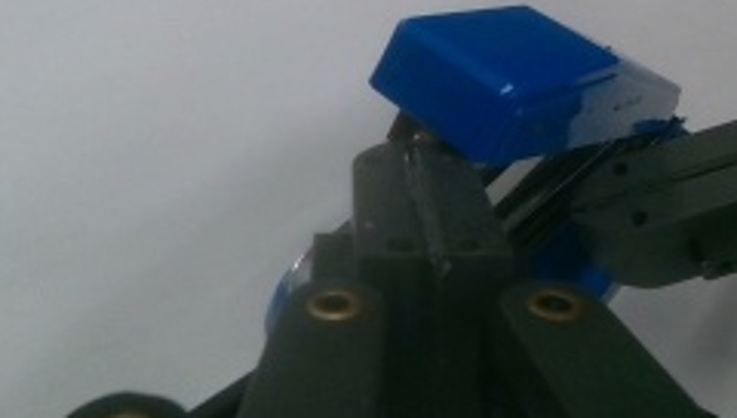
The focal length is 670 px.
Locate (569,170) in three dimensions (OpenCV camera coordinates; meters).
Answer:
(0.040, -0.008, 0.136)

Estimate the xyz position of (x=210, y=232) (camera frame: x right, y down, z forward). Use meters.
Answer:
(-0.042, 0.006, 0.176)

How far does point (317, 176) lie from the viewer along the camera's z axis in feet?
0.63

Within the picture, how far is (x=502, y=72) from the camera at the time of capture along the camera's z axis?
0.309 ft

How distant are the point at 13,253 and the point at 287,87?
9.4 cm

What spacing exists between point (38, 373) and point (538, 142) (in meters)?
0.12

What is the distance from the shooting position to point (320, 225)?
7.09 inches

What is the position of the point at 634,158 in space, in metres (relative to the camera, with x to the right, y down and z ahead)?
(0.047, -0.009, 0.119)

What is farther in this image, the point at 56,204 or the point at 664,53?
the point at 664,53

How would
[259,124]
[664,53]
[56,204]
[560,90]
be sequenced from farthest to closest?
[664,53]
[259,124]
[56,204]
[560,90]

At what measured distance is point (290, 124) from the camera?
0.666 feet

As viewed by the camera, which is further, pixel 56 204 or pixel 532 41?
pixel 56 204

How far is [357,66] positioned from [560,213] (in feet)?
0.35

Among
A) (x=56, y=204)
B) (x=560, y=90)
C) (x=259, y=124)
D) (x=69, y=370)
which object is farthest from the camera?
(x=259, y=124)

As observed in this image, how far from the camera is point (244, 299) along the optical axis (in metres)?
0.17

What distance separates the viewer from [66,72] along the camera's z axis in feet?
0.68

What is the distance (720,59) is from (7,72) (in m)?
0.25

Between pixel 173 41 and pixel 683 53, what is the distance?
182 millimetres

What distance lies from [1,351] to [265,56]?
12.0 centimetres

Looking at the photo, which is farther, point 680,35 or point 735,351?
point 680,35

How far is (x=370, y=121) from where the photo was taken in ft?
0.68

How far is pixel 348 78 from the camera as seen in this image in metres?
0.22

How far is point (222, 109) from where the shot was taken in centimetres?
20.4
